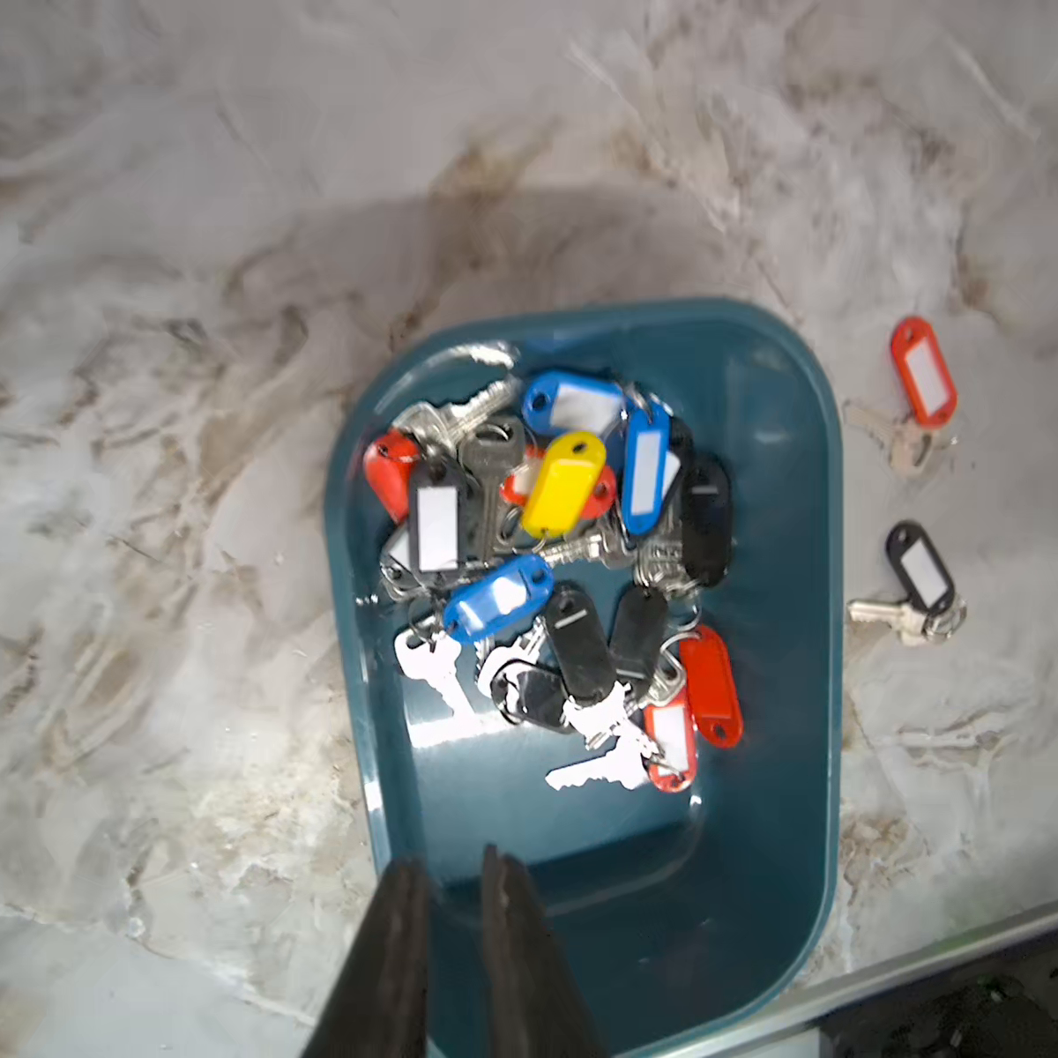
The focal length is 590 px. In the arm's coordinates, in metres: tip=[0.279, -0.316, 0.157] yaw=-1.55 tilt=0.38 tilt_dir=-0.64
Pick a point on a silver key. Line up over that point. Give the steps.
Silver key: at (425, 655)
Spot straight below the gripper: (375, 632)
Error right in the image ≈ 0.020 m
Error up in the image ≈ -0.013 m
Image right, in the arm's axes = (cos(yaw), sin(yaw)) = (cos(-1.55), sin(-1.55)) = (0.021, -1.000)
Image up, in the arm's axes = (-sin(yaw), cos(yaw)) = (1.000, 0.021)
Move = error right × image right + error up × image up = 0.020 × (0.021, -1.000) + (-0.013) × (1.000, 0.021) = (-0.013, -0.020) m
Target = tip + move = (0.279, -0.316) + (-0.013, -0.020) = (0.266, -0.336) m
Distance to move = √((-0.013)² + (-0.020)²) = 0.024 m
Already lined up (within 0.02 m)? 0.024 ≥ 0.02, so no
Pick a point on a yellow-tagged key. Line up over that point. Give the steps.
Yellow-tagged key: at (571, 465)
Spot straight below the gripper: (375, 632)
Error right in the image ≈ 0.071 m
Error up in the image ≈ 0.058 m
Image right, in the arm's axes = (cos(yaw), sin(yaw)) = (cos(-1.55), sin(-1.55)) = (0.021, -1.000)
Image up, in the arm's axes = (-sin(yaw), cos(yaw)) = (1.000, 0.021)
Move = error right × image right + error up × image up = 0.071 × (0.021, -1.000) + 0.058 × (1.000, 0.021) = (0.059, -0.070) m
Target = tip + move = (0.279, -0.316) + (0.059, -0.070) = (0.338, -0.386) m
Distance to move = √(0.059² + (-0.070)²) = 0.092 m
Already lined up (within 0.02 m)? 0.092 ≥ 0.02, so no
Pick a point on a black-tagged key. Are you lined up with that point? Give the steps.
Black-tagged key: at (571, 614)
Spot straight below the gripper: (375, 632)
Error right in the image ≈ 0.080 m
Error up in the image ≈ -0.001 m
Image right, in the arm's axes = (cos(yaw), sin(yaw)) = (cos(-1.55), sin(-1.55)) = (0.021, -1.000)
Image up, in the arm's axes = (-sin(yaw), cos(yaw)) = (1.000, 0.021)
Move = error right × image right + error up × image up = 0.080 × (0.021, -1.000) + (-0.001) × (1.000, 0.021) = (0.001, -0.080) m
Target = tip + move = (0.279, -0.316) + (0.001, -0.080) = (0.280, -0.396) m
Distance to move = √(0.001² + (-0.080)²) = 0.080 m
Lined up (within 0.02 m)? 0.080 ≥ 0.02, so no
